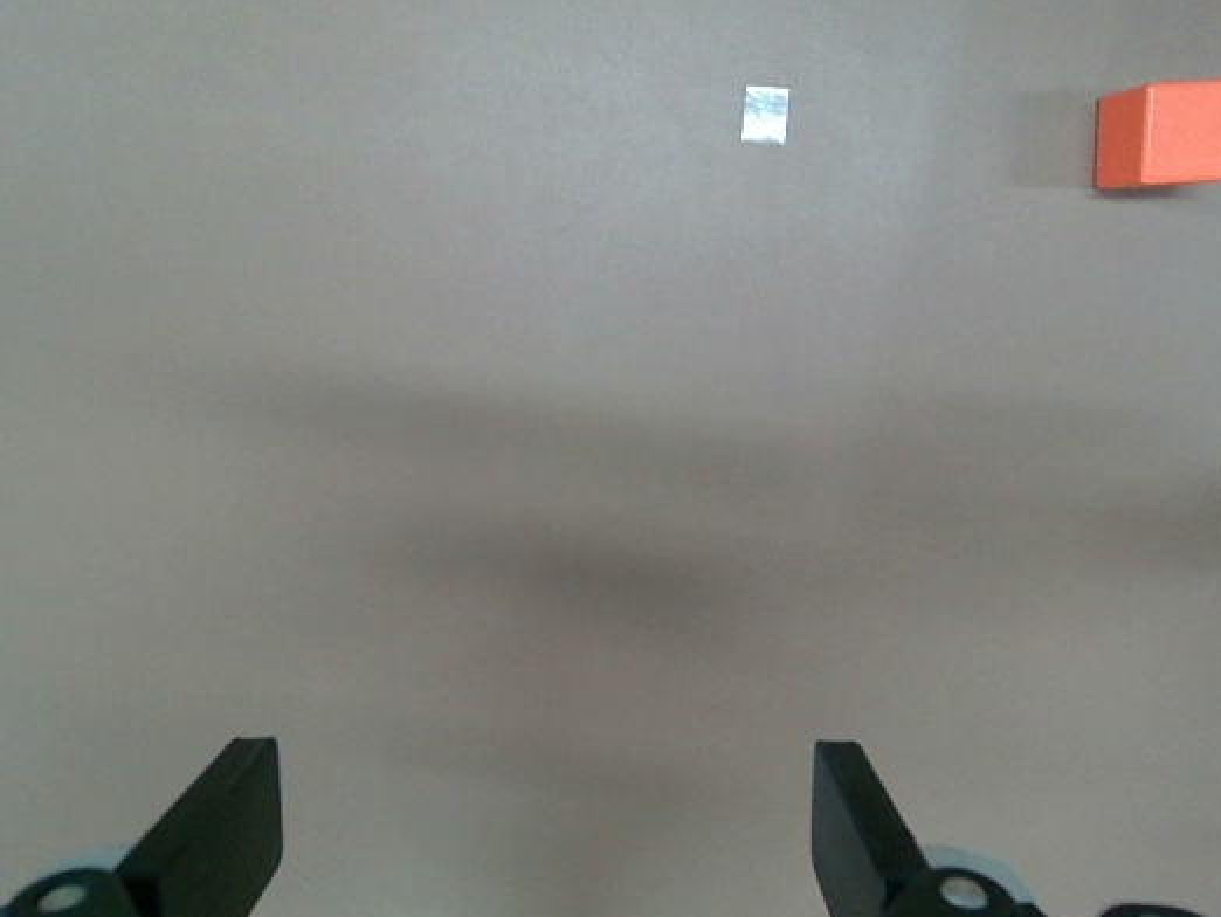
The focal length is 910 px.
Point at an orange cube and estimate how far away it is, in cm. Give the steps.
Pixel: (1168, 134)
Opposite edges: (1167, 82), (1173, 182)
Size in the image = √((1173 − 1167)² + (182 − 82)²) = 100 px
True size ≈ 5.0 cm
Depth = focal length × true size / size in the image = 910 × 5.0 / 100 = 45.5 cm
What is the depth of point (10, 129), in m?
0.505
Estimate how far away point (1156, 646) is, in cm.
56.0
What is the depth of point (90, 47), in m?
0.496
